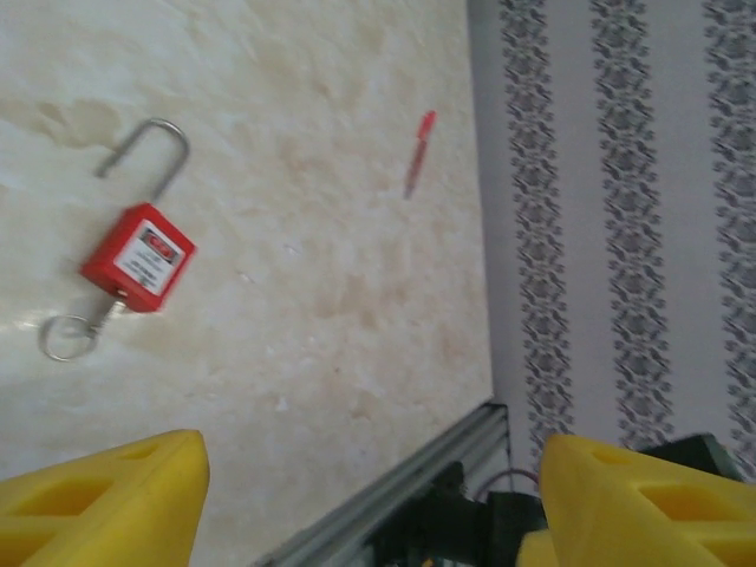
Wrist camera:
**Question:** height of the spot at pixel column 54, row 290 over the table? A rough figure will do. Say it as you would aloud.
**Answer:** zero millimetres

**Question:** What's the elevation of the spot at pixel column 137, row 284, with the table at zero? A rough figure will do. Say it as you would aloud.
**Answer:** twenty-one millimetres

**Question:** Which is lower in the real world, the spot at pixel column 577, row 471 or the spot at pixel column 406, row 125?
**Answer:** the spot at pixel column 406, row 125

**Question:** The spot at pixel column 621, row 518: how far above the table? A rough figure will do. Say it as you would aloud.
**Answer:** two hundred thirty-nine millimetres

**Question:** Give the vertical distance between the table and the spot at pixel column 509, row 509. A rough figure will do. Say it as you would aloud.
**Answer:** one hundred five millimetres

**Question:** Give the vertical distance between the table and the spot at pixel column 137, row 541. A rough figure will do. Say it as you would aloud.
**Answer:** one hundred eighty millimetres

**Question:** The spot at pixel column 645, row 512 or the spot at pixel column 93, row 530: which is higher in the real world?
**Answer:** the spot at pixel column 645, row 512

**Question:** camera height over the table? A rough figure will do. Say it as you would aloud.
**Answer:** two hundred forty-six millimetres

